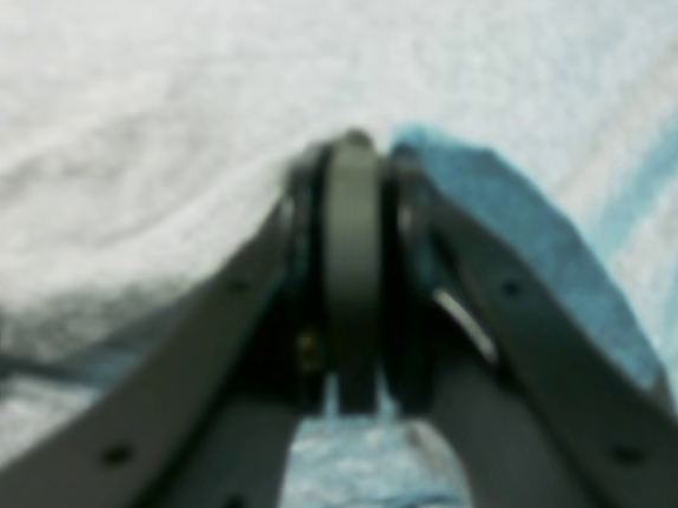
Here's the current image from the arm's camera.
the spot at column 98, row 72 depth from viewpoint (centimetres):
27
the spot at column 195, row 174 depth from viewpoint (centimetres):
25
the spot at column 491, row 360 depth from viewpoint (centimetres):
8
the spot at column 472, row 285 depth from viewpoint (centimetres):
8
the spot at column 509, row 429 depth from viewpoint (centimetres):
7
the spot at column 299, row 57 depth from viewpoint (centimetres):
26
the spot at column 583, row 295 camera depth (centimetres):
21
